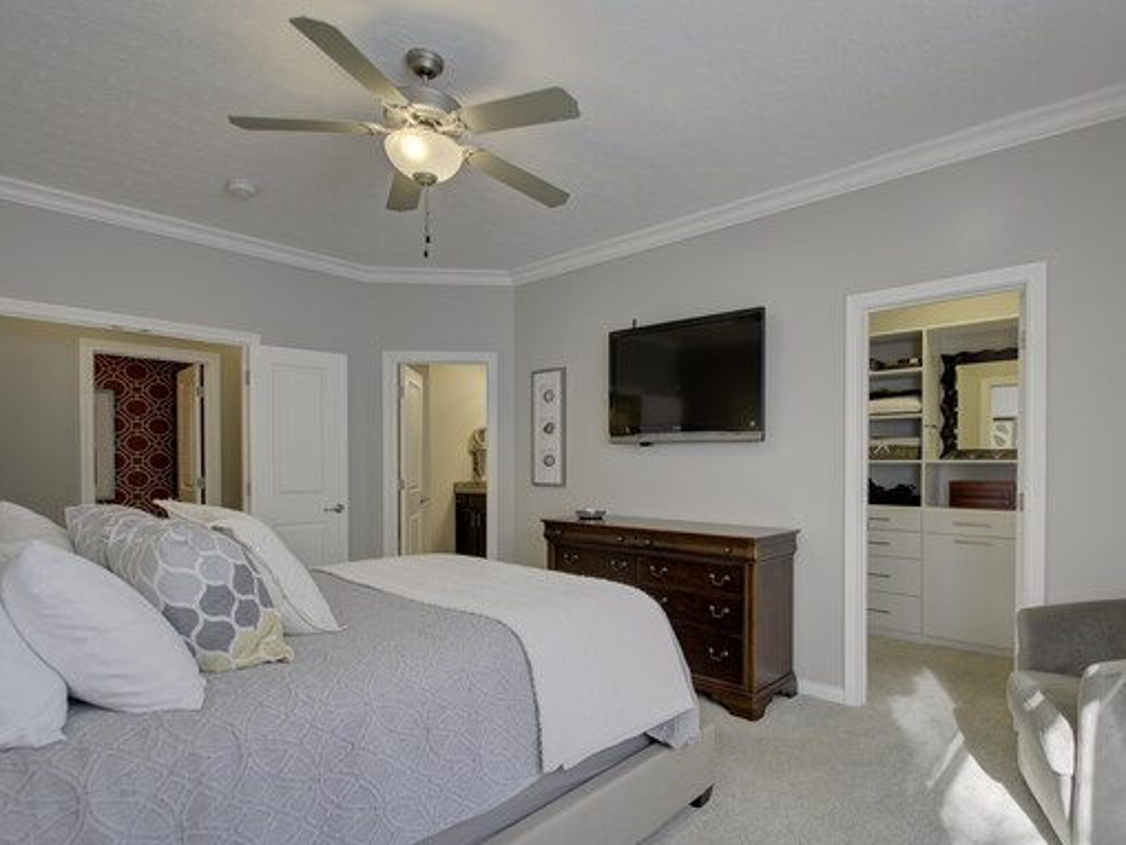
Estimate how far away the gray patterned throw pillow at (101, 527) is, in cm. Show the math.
Edges: (64, 520), (157, 520)
True size ≈ 24.2 cm
Size in the image = 157 - 64 = 93 px
Focal length ≈ 650 px
Depth = focal length · true size / size in the image = 650 · 24.2 / 93 = 169.1 cm
